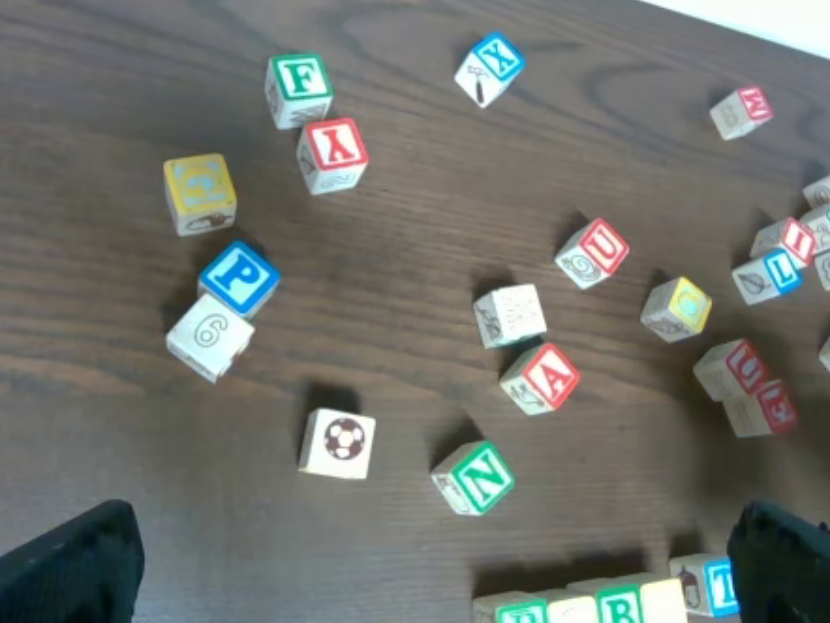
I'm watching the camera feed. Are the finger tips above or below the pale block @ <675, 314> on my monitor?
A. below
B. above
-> A. below
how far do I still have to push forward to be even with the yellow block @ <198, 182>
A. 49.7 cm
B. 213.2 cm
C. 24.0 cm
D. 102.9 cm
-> C. 24.0 cm
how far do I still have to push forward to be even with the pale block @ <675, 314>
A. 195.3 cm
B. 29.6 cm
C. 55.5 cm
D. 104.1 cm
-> B. 29.6 cm
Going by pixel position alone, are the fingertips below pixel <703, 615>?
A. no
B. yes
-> A. no
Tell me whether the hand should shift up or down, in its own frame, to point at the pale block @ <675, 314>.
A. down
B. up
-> A. down
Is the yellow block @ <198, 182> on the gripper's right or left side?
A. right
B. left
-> B. left
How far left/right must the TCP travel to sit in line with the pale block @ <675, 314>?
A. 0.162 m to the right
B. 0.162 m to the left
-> A. 0.162 m to the right
